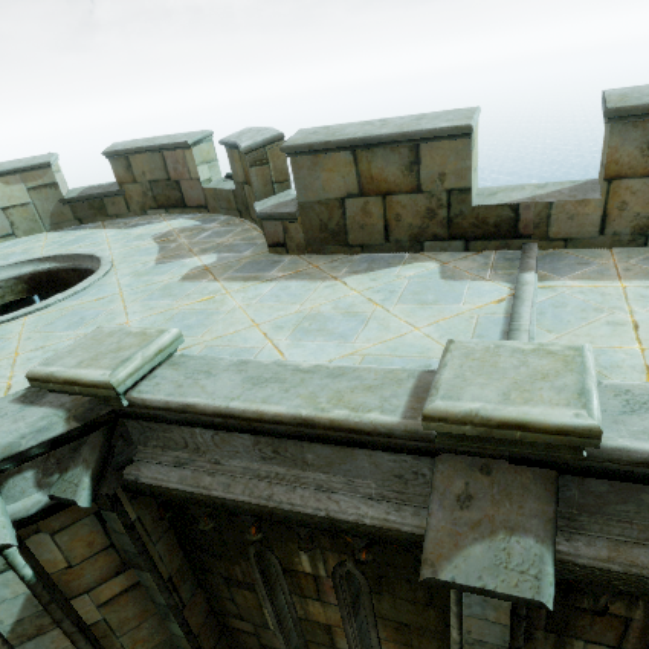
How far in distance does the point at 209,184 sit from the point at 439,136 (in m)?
6.26

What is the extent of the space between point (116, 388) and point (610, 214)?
5395mm

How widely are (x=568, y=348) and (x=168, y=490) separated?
3.53 meters

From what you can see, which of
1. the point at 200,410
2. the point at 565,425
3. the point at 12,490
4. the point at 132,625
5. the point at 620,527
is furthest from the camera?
the point at 132,625

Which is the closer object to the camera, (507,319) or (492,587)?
(492,587)

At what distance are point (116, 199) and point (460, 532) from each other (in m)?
11.3

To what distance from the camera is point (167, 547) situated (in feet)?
17.1

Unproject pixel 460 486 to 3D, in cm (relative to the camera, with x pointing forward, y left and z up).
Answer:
(305, -88, -105)

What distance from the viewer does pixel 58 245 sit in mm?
10427

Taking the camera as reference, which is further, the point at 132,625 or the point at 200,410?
the point at 132,625

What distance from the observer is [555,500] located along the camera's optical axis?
283cm

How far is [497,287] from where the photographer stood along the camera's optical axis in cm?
518

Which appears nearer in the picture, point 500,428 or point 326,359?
point 500,428

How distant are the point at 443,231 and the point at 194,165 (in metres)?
6.32

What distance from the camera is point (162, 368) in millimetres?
4372

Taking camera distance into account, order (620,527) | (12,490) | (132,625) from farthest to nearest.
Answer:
1. (132,625)
2. (12,490)
3. (620,527)

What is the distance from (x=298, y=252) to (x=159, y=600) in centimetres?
485

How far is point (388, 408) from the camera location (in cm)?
330

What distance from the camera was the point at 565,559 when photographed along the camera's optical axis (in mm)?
3049

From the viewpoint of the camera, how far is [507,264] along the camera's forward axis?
5.70 metres

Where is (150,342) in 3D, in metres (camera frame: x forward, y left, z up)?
(4.34, 1.52, -0.18)

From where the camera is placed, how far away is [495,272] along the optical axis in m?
5.55

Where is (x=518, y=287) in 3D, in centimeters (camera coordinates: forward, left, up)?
(487, -194, 35)
